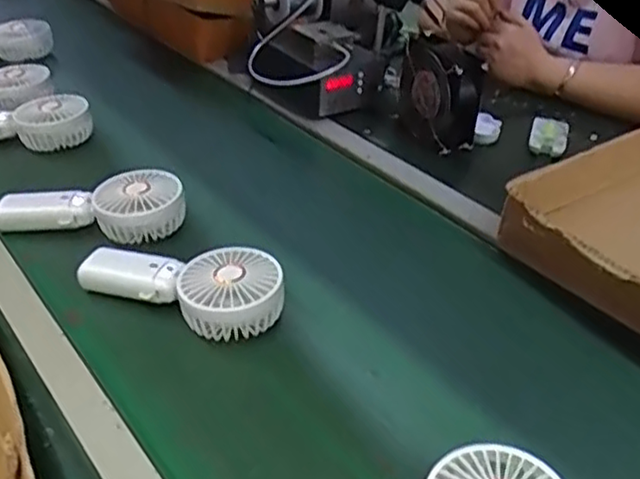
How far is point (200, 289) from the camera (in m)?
0.573
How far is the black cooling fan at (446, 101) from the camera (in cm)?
87.1
